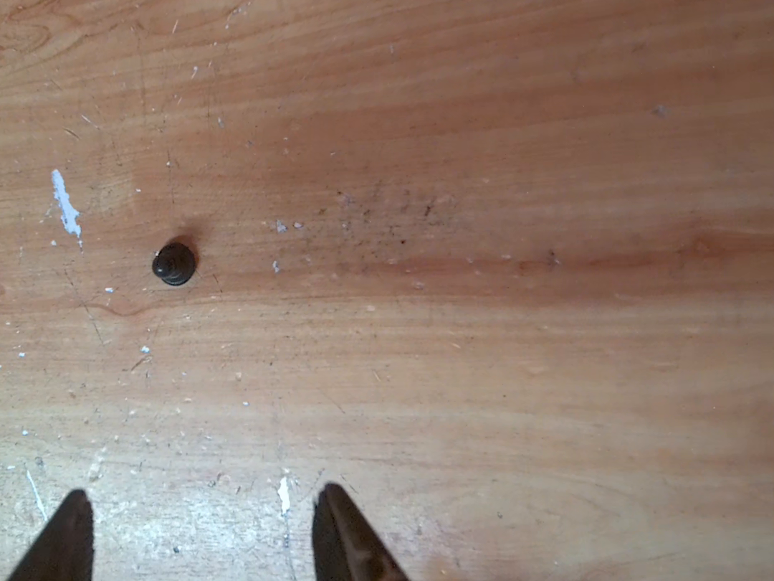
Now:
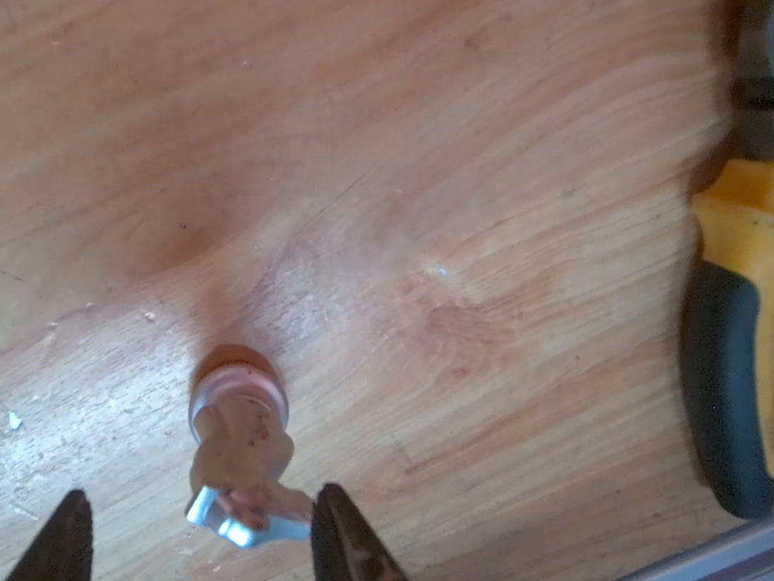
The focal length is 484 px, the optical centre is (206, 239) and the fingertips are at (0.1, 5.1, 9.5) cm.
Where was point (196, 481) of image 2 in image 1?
out of view
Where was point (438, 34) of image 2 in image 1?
out of view
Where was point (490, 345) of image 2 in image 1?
out of view
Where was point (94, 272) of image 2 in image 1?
[413, 512]
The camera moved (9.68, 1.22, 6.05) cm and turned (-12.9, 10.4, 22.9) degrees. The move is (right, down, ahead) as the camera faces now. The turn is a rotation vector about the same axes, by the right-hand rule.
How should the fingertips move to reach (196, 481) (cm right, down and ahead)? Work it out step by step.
In image 1: out of view, so can't triangulate
Depth ≈ 11.0 cm
Right of the camera ≈ -0.2 cm
Down from the camera ≈ 5.1 cm
Offset = (right, down, depth) - fingertips = (-0.2, 5.1, 11.0) - (0.1, 5.1, 9.5) = (-0.3, 0.0, 1.5) cm
Between the fingers? maybe
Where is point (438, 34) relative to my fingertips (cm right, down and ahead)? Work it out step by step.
In image 1: out of view, so can't triangulate
Depth ≈ 13.1 cm
Right of the camera ≈ 6.3 cm
Down from the camera ≈ -5.2 cm
Offset = (right, down, depth) - fingertips = (6.3, -5.2, 13.1) - (0.1, 5.1, 9.5) = (6.2, -10.3, 3.6) cm
Between the fingers? no
